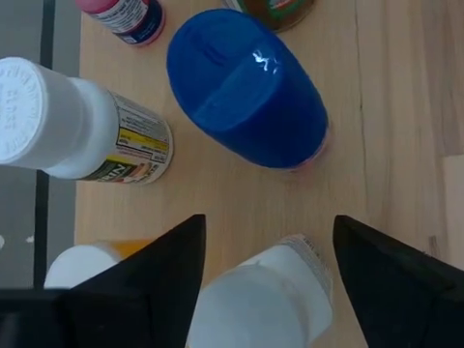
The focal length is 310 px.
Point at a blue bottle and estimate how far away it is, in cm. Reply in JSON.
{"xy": [247, 92], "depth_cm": 9.6}
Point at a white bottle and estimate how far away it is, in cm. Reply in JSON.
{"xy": [270, 296], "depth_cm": 10.0}
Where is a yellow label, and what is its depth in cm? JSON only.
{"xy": [141, 142], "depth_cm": 17.3}
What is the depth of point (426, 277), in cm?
6.4
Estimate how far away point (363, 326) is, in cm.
8.7
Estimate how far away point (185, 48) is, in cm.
10.4
